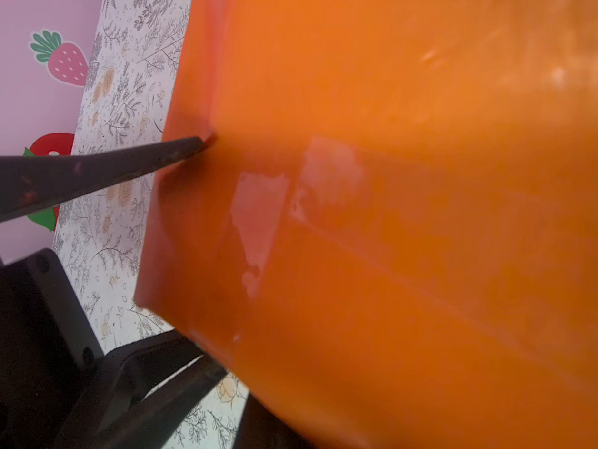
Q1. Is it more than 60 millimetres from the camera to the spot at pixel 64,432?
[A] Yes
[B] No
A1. A

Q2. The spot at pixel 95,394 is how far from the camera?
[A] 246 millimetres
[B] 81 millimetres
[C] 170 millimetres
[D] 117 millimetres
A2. D

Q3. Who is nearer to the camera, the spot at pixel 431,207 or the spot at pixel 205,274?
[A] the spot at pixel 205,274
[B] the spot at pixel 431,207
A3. B

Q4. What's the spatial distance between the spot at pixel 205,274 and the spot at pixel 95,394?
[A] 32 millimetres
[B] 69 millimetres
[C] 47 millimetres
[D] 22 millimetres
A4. B

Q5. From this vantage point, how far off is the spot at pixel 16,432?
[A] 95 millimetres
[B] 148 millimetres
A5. A

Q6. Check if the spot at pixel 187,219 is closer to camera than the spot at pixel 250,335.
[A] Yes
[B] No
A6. B

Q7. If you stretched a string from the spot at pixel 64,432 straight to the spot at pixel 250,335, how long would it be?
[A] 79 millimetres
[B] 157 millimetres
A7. A

